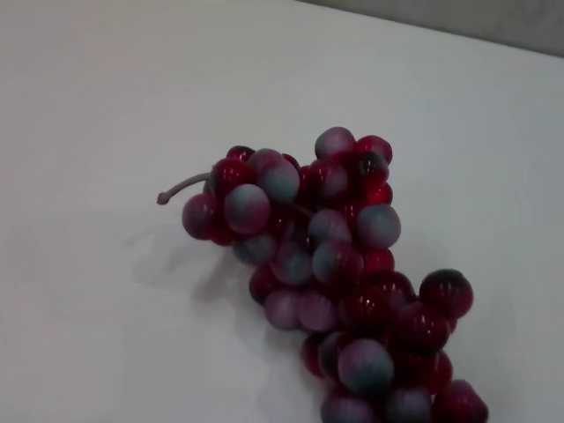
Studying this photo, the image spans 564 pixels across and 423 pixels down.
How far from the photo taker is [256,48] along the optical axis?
0.40m

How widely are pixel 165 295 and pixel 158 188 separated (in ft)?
0.23

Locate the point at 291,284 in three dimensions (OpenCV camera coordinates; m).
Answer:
(0.001, 0.027, 0.204)

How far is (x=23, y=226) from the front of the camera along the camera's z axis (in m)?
0.25

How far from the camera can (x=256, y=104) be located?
0.34 metres

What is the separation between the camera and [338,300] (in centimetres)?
18.8

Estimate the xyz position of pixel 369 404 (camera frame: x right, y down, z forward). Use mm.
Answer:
(26, 61, 171)

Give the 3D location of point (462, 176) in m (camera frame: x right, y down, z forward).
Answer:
(0.104, -0.021, 0.320)

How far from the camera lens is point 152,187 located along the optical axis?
282 mm

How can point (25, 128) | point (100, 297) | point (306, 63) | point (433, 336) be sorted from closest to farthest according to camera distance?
point (433, 336) → point (100, 297) → point (25, 128) → point (306, 63)

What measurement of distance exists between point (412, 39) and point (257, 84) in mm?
150

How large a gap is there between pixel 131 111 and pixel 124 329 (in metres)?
0.15

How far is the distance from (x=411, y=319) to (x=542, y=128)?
254 mm

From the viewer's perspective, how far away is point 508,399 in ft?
0.73

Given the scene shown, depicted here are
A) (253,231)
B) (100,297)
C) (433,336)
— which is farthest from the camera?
(100,297)

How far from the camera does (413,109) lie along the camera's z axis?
0.36 metres

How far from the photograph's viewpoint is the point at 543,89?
40.4cm

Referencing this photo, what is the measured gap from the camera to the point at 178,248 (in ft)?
0.84

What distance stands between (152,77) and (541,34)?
314mm

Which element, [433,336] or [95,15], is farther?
[95,15]

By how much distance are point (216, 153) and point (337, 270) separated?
0.479 ft

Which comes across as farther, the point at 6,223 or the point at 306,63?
the point at 306,63

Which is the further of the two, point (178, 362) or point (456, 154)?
point (456, 154)
